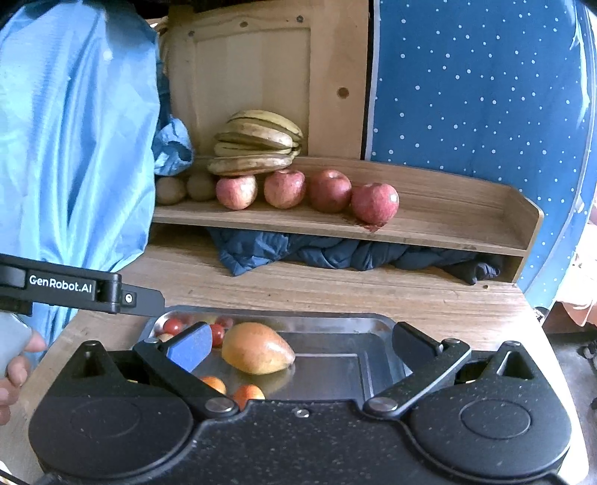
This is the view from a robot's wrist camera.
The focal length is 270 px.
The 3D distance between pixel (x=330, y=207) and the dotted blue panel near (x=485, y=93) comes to 325 millimeters.
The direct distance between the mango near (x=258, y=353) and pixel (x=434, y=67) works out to 453 millimeters.
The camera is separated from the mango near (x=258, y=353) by 251 millimeters.
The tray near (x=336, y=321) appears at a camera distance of 320 millimeters.
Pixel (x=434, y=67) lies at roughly 315 millimeters from the camera.
